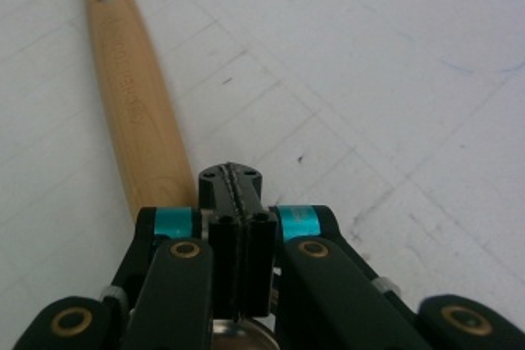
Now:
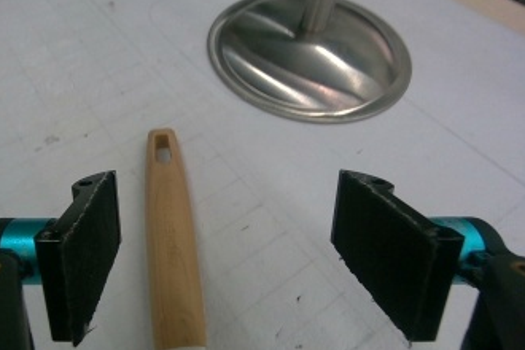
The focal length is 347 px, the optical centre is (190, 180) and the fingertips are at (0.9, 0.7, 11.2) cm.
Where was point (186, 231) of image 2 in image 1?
[151, 80]
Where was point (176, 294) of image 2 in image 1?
[147, 157]
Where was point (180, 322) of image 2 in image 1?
[159, 190]
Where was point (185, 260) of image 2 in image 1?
[154, 116]
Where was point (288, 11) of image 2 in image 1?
out of view
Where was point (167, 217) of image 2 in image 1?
[121, 65]
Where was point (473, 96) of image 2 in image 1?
out of view
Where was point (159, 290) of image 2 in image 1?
[126, 156]
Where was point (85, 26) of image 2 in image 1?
out of view
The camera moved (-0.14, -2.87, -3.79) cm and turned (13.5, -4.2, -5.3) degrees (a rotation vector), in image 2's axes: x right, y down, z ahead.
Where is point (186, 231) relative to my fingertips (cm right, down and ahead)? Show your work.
Match in image 1: (151, 80)
Lens distortion: small
With the camera's turn undone = (151, 80) rotated by (-13.5, 4.2, 5.3) degrees = (183, 163)
Shift in y = 163 - 231 = -68 px
Pixels from centre = 163 - 180 = -17 px
Depth = (focal length * move down - pixels from centre * move ahead) / shift = (347 * (-2.87) - (-17) * (-3.79)) / (-68) = (-995.89 - 64.43) / (-68) = -1060.32 / (-68) = 15.6 cm
Right of the camera = (x - centre x) * depth / focal length = (186 - 190) * 15.6 / 347 = -0.2 cm
Down from the camera = (y - centre y) * depth / focal length = (231 - 180) * 15.6 / 347 = 2.3 cm
Offset = (right, down, depth) - fingertips = (-0.2, 2.3, 15.6) - (0.9, 0.7, 11.2) = (-1.1, 1.6, 4.4) cm
Would the fingertips close on that exact spot? no
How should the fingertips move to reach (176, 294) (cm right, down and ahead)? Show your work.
Match in image 1: (147, 157)
Lens distortion: small
With the camera's turn undone = (147, 157) rotated by (-13.5, 4.2, 5.3) degrees = (171, 236)
Shift in y = 236 - 294 = -58 px
Pixels from centre = 236 - 180 = 56 px
Depth = (focal length * move down - pixels from centre * move ahead) / shift = (347 * (-2.87) - 56 * (-3.79)) / (-58) = (-995.89 - (-212.24)) / (-58) = -783.65 / (-58) = 13.5 cm
Right of the camera = (x - centre x) * depth / focal length = (176 - 190) * 13.5 / 347 = -0.5 cm
Down from the camera = (y - centre y) * depth / focal length = (294 - 180) * 13.5 / 347 = 4.4 cm
Offset = (right, down, depth) - fingertips = (-0.5, 4.4, 13.5) - (0.9, 0.7, 11.2) = (-1.4, 3.7, 2.3) cm
Would the fingertips close on that exact spot? no
